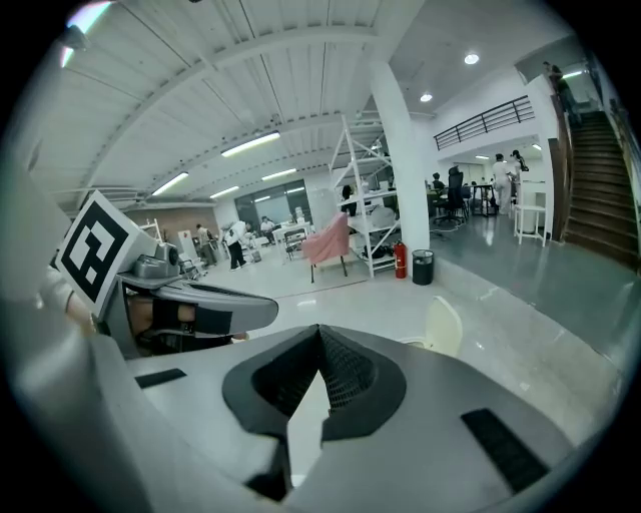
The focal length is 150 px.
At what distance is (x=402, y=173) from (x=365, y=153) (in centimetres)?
131.5

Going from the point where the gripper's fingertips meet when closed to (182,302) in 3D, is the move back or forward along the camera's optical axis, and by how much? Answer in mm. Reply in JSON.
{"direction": "back", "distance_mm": 21}

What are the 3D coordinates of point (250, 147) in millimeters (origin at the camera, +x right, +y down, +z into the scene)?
(-1656, -2489, 2954)

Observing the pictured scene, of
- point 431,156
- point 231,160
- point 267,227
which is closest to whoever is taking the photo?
point 231,160

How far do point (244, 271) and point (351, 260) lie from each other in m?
2.475

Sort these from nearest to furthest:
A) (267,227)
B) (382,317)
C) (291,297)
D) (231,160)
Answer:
(382,317), (291,297), (231,160), (267,227)

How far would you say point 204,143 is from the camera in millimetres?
2116

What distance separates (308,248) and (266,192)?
141.01 inches

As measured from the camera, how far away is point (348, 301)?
1.521 metres

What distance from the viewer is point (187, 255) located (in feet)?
11.983

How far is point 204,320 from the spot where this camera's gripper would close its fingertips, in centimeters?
8.4

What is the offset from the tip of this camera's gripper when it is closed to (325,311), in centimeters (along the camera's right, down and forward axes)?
(4.4, 51.9, 133.5)

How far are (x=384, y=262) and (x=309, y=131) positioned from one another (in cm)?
327.2

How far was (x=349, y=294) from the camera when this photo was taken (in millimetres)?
1635

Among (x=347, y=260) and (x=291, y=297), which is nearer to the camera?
(x=291, y=297)

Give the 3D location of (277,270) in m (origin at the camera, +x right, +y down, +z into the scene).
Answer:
(-0.871, 0.336, 2.965)

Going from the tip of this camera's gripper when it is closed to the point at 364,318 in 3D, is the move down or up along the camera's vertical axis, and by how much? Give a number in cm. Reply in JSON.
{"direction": "down", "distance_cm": 50.8}

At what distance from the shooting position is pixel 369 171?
2223mm

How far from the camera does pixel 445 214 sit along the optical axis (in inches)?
103.46

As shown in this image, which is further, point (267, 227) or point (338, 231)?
point (267, 227)

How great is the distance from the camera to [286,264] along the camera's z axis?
3248 mm

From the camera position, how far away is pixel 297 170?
457.4cm

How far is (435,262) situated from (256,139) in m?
3.262

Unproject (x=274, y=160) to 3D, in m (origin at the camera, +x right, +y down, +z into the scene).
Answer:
(-1.411, -2.822, 4.091)

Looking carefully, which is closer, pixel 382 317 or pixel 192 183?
pixel 382 317

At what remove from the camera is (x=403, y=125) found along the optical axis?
119.4cm

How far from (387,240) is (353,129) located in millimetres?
1627
